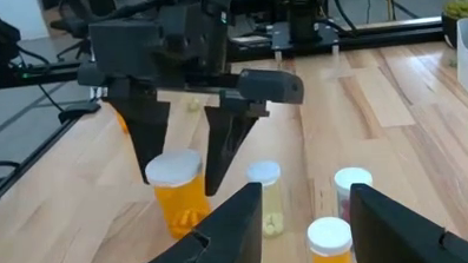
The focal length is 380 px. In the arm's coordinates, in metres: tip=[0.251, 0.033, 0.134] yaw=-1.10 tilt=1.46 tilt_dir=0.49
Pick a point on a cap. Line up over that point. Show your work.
Cap: at (175, 168)
Going straight down, the gripper lands: below the picture
Error right in the picture ~ -0.103 m
Error up in the picture ~ 0.168 m
Picture right, in the arm's axes = (cos(yaw), sin(yaw)) = (cos(-1.10), sin(-1.10)) = (0.454, -0.891)
Picture up, in the arm's axes = (-sin(yaw), cos(yaw)) = (0.891, 0.454)
Move = error right * picture right + error up * picture up = -0.103 * (0.454, -0.891) + 0.168 * (0.891, 0.454) = (0.103, 0.168) m
New position = tip + move = (0.251, 0.033) + (0.103, 0.168) = (0.354, 0.201) m
Length of the move = sqrt(0.103**2 + 0.168**2) = 0.197 m
Lined up to begin with (within 0.02 m)? 0.197 >= 0.02, so no
